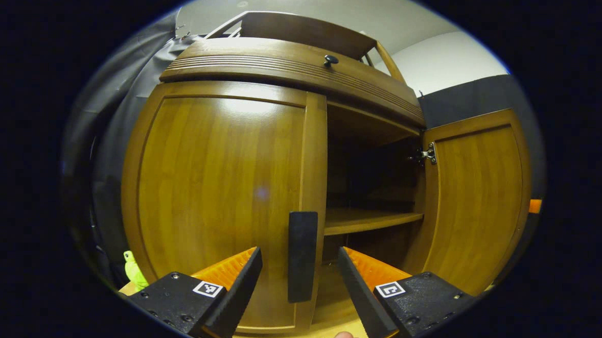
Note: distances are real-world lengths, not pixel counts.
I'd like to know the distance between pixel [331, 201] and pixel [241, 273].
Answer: The distance from pixel [331, 201] to pixel [241, 273] is 50.1 centimeters.
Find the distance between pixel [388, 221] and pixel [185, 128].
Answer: The vector from pixel [388, 221] to pixel [185, 128] has a length of 32.6 centimeters.
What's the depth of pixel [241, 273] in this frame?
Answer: The camera is separated from pixel [241, 273] by 8.9 centimeters.
